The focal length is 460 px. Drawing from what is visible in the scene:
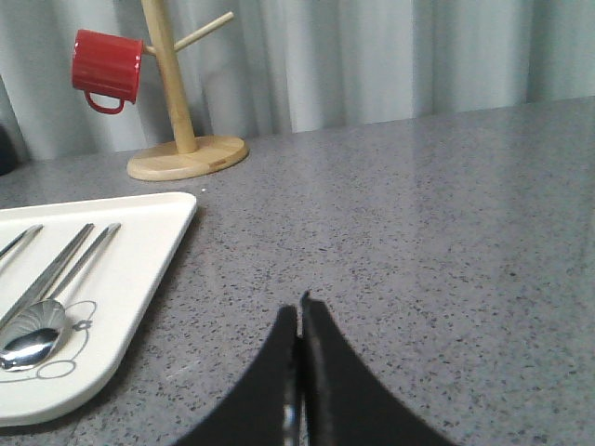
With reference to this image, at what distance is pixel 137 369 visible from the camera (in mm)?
243

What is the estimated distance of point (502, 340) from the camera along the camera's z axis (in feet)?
0.760

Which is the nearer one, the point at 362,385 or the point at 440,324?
the point at 362,385

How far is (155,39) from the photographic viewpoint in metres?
0.514

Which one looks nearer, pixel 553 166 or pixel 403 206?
pixel 403 206

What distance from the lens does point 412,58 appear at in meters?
0.617

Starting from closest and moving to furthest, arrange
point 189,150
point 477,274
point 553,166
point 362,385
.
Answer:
point 362,385, point 477,274, point 553,166, point 189,150

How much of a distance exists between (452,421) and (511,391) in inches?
1.28

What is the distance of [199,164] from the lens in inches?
20.63

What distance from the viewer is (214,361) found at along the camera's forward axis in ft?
0.789

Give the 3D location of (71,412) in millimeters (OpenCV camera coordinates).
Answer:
(-107, 96, 222)

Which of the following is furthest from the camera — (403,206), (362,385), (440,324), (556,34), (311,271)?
(556,34)

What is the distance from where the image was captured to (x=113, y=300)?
304mm

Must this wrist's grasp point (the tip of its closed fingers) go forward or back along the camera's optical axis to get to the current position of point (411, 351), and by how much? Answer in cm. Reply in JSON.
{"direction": "forward", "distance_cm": 11.5}

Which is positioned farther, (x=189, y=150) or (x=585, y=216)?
(x=189, y=150)

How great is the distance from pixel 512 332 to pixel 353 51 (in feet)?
1.561

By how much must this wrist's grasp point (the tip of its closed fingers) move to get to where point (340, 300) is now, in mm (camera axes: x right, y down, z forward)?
(25, 21, 159)

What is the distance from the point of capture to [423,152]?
0.506 meters

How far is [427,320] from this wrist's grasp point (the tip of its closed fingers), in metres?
0.154

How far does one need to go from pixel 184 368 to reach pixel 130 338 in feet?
0.119

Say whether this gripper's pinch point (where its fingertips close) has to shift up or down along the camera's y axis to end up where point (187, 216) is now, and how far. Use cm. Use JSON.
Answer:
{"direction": "up", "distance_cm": 2.8}

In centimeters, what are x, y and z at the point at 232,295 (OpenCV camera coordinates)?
(-4.0, 5.4, 29.4)

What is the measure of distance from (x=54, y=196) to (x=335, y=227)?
0.334 meters

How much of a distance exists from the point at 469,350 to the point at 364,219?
16.0 centimetres

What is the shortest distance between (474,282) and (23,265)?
33.5 centimetres

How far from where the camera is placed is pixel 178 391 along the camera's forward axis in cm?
22.5

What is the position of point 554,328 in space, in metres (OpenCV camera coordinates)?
(0.132, 0.059, 0.235)
